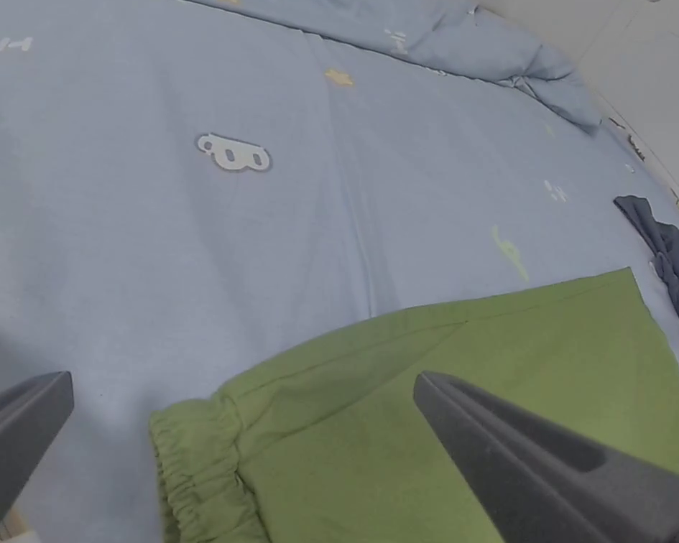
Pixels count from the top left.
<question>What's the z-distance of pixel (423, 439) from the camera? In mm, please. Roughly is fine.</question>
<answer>Close to 183 mm.</answer>
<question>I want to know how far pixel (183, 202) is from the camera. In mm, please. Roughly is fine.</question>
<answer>Estimated at 189 mm.</answer>
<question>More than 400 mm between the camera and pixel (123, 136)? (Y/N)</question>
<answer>N</answer>
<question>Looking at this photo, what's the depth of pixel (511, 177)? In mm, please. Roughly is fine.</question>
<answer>Around 399 mm.</answer>
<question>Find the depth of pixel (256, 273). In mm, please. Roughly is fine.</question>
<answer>The camera is 189 mm from pixel (256, 273).</answer>
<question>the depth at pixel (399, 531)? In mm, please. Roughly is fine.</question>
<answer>Approximately 154 mm.</answer>
